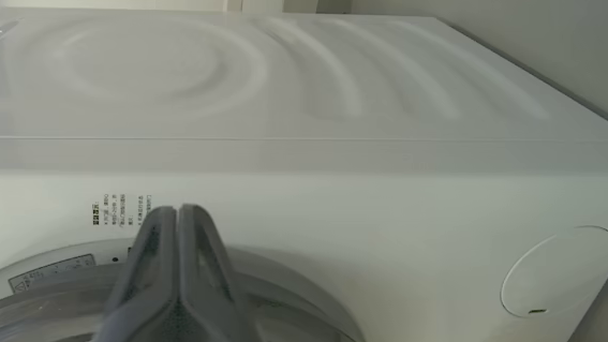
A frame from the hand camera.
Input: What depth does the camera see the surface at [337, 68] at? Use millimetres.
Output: 527 millimeters
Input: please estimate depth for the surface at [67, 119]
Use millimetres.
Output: 382 millimeters
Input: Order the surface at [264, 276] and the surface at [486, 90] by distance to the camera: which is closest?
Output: the surface at [264, 276]
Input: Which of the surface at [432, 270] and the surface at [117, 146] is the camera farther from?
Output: the surface at [432, 270]
